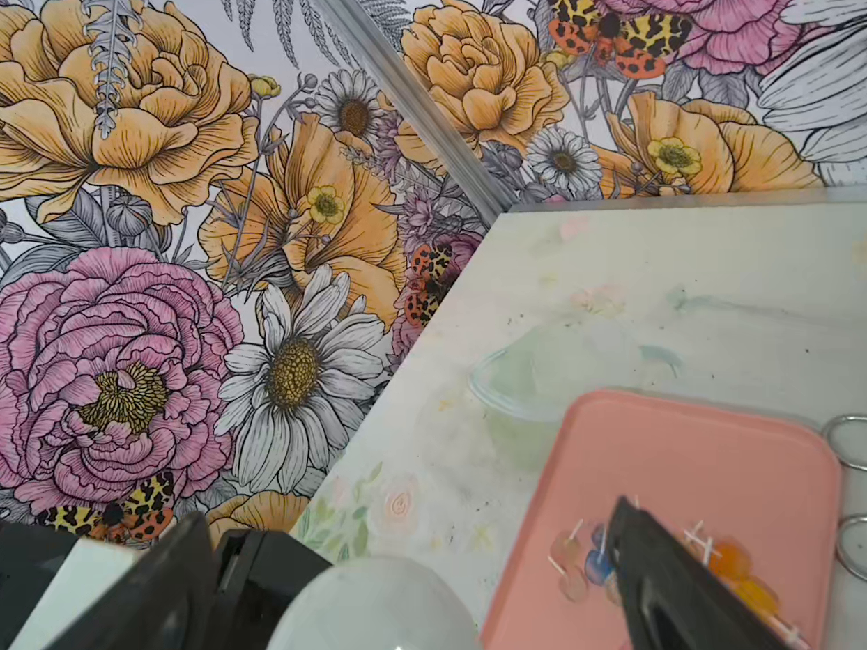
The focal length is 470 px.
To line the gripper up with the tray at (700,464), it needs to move 234 millimeters to the right.
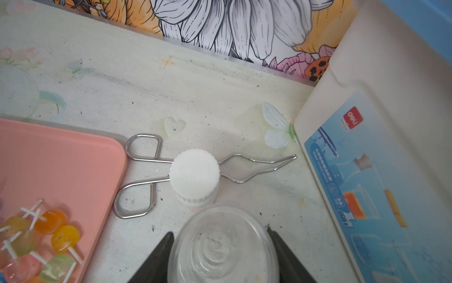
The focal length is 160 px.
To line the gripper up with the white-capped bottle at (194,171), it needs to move 23 millimeters to the left.
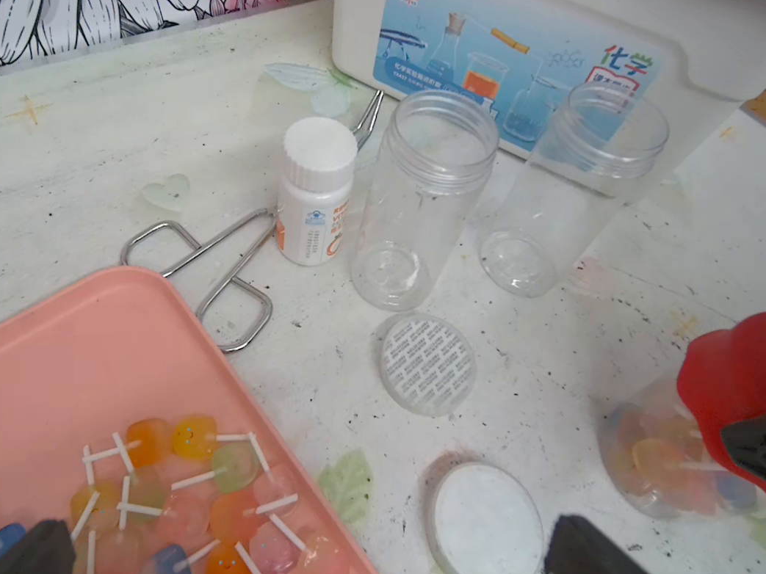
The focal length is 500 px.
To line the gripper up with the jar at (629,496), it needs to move 164 millimeters to the right.
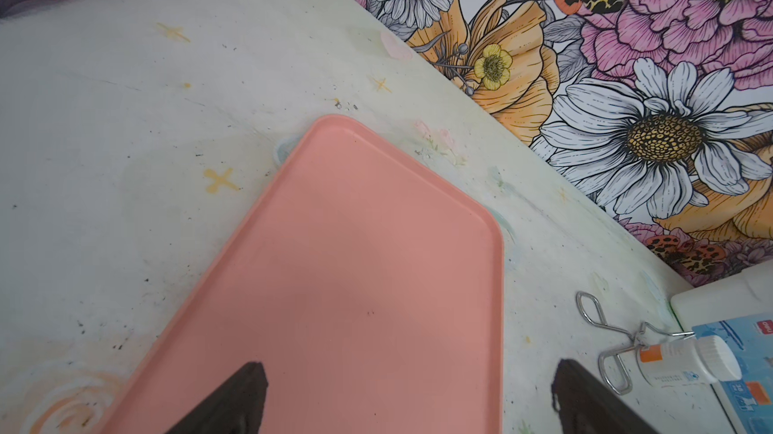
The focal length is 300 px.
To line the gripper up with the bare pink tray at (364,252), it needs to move 41 millimeters to the left.
